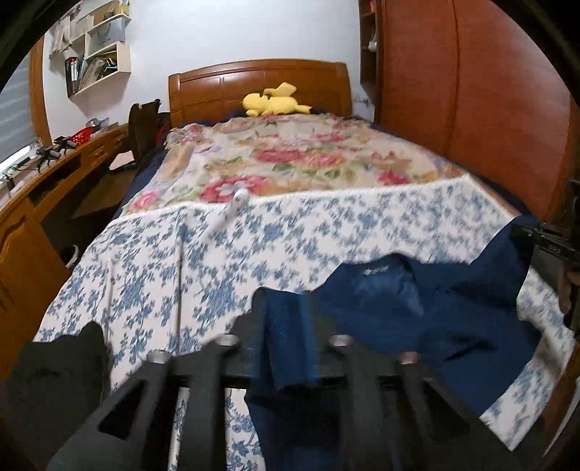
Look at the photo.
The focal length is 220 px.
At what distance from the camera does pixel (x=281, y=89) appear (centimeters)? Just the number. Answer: 125.8
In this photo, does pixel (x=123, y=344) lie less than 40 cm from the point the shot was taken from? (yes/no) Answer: Yes.
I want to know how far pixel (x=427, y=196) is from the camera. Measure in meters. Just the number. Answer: 0.557
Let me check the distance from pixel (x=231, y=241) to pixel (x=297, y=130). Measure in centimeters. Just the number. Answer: 98.5
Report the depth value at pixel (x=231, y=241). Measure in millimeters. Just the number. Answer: 436
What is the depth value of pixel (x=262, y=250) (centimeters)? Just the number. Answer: 41.3
